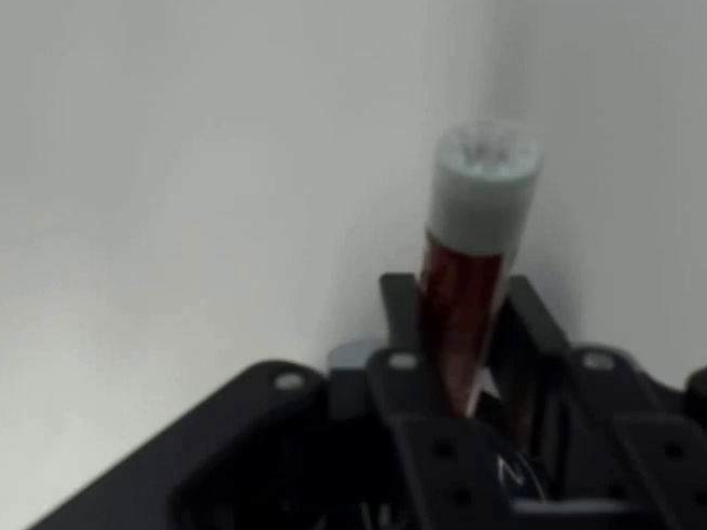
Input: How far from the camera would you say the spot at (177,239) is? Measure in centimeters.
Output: It's 33.5 cm away.
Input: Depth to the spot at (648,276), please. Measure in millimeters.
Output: I'd say 350 mm.
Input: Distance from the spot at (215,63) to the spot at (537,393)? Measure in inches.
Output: 9.6 in or so.
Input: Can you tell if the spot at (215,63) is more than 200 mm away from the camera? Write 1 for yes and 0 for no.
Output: 1
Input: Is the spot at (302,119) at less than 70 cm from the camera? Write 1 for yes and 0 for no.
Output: 1
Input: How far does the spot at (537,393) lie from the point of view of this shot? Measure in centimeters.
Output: That's 14.1 cm.
